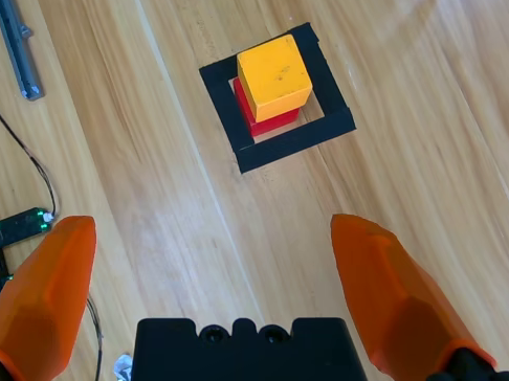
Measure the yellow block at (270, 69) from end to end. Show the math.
Real span: about 4.8 cm
Edge pixels: (261, 45), (287, 111)
Span in pixels = sqrt((287 - 261)^2 + (111 - 45)^2) = 71 px
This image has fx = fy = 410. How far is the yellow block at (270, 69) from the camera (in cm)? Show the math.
Distance from the camera = focal length * real span / span in pixels = 410 * 4.8 / 71 = 27.7 cm
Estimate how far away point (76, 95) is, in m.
0.379
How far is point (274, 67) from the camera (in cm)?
27.3
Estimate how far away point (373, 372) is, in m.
0.316
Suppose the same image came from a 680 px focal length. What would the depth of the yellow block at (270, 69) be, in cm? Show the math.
Distance from the camera = focal length * real span / span in pixels = 680 * 4.8 / 71 = 46.0 cm
